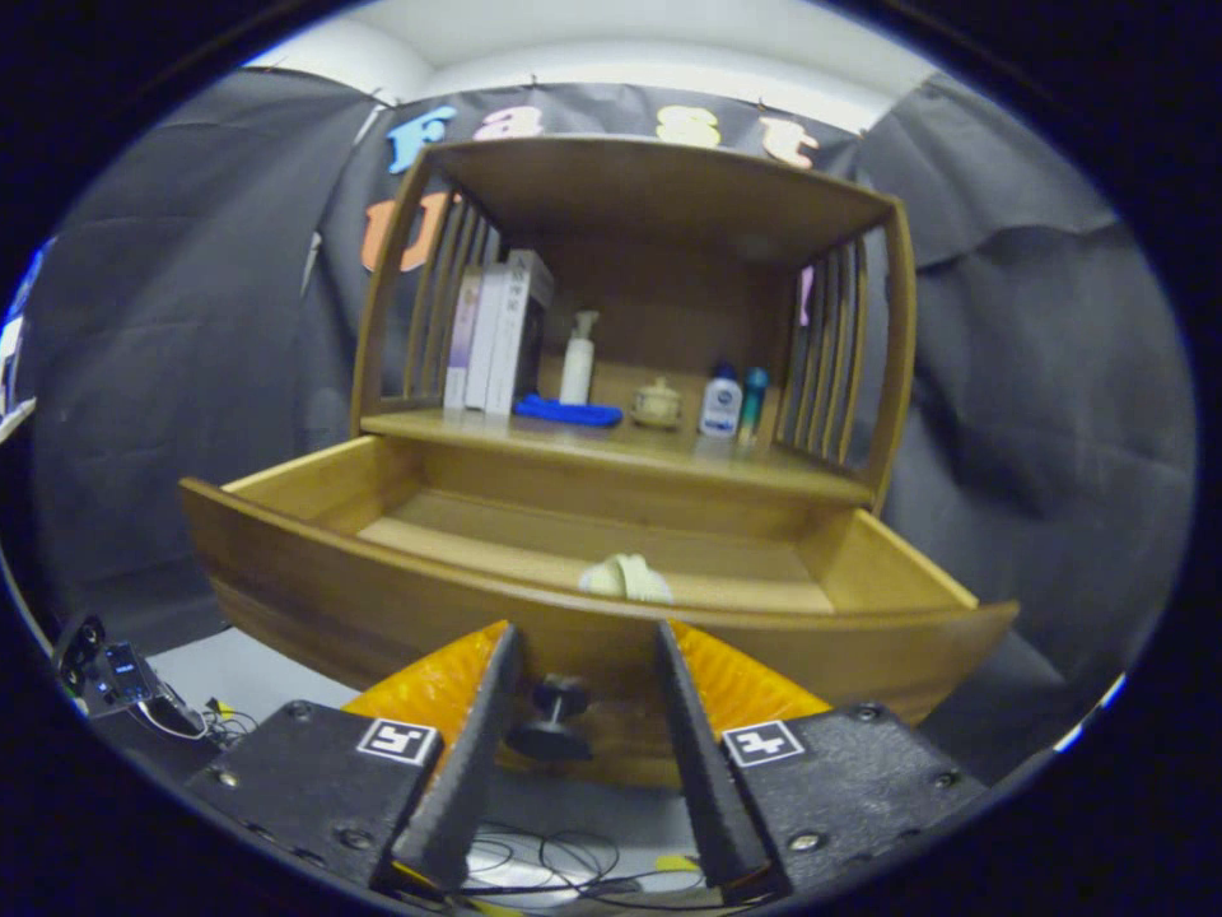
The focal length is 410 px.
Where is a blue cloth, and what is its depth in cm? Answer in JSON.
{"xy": [568, 410], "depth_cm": 57.4}
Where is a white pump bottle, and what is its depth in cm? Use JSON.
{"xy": [578, 361], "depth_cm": 64.1}
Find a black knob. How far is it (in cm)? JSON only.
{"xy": [559, 701], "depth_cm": 13.0}
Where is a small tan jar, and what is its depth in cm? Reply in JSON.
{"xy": [657, 404], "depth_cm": 61.2}
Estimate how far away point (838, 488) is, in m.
0.35
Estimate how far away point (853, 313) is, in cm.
42.0
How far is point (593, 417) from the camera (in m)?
0.57
